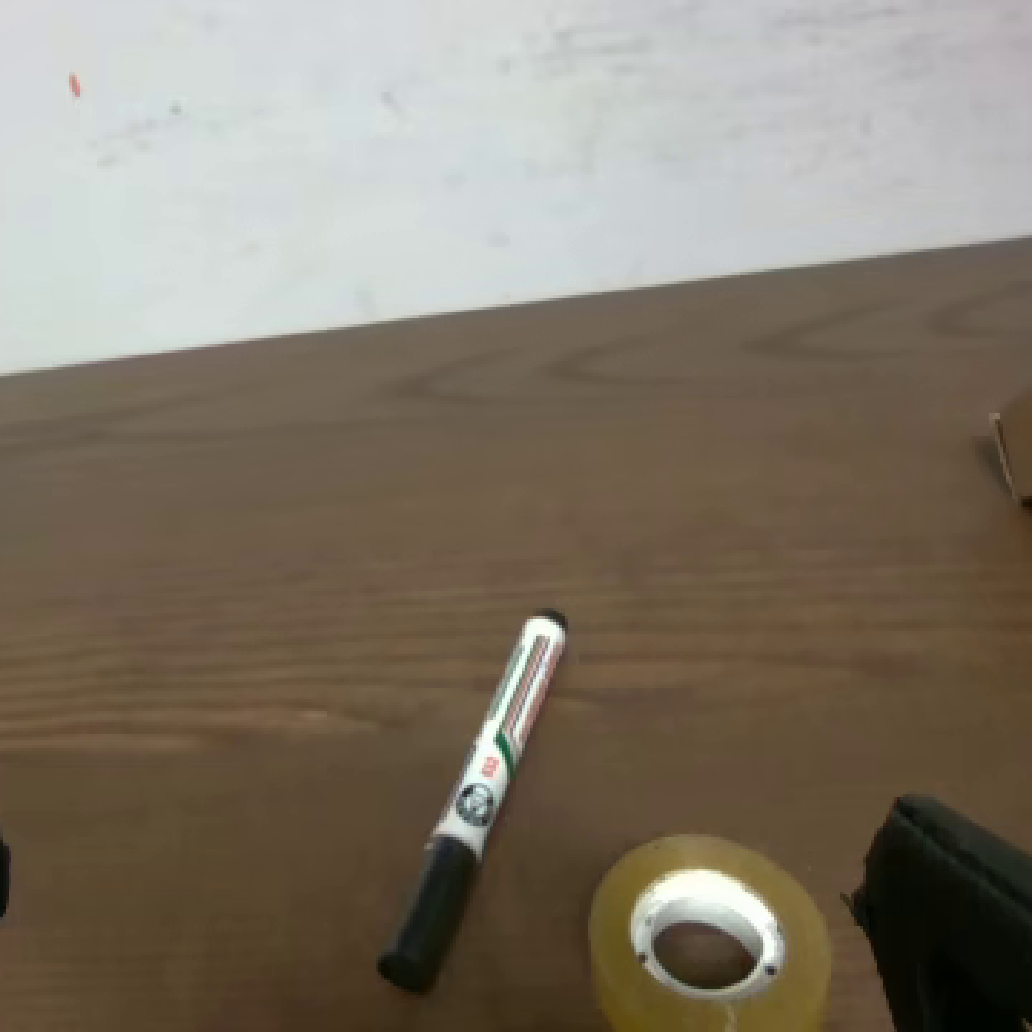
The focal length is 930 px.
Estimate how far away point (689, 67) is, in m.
0.518
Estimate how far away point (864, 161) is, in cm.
54.6
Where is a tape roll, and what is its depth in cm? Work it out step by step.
Pixel: (689, 884)
Edge pixels: (589, 933), (827, 933)
Size in the image = 827 − 589 = 238 px
True size ≈ 5.5 cm
Distance = focal length × true size ÷ size in the image = 930 × 5.5 ÷ 238 = 21.5 cm
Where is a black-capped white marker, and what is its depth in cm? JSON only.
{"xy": [460, 835], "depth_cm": 26.0}
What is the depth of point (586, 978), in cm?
23.6
